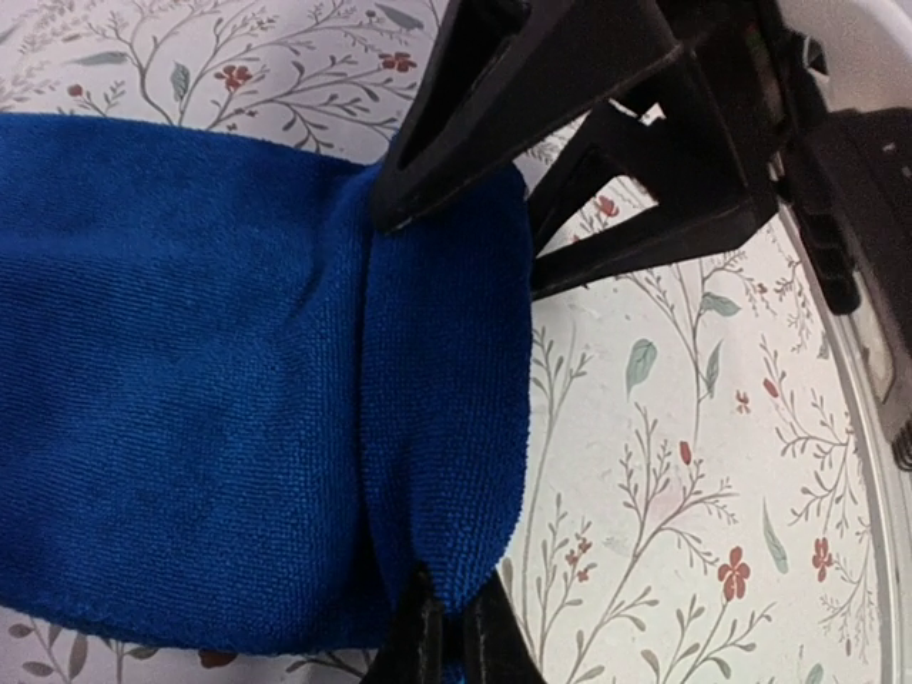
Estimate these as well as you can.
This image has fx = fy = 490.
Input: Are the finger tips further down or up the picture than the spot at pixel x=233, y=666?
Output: Up.
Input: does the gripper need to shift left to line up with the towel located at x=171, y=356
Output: Yep.
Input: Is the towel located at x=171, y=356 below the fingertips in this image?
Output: Nope.
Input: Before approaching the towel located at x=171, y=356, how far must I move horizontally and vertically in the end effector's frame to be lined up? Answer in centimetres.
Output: 6.6 centimetres left, then 3.9 centimetres up.
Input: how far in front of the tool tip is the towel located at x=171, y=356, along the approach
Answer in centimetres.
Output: 2.6 centimetres.
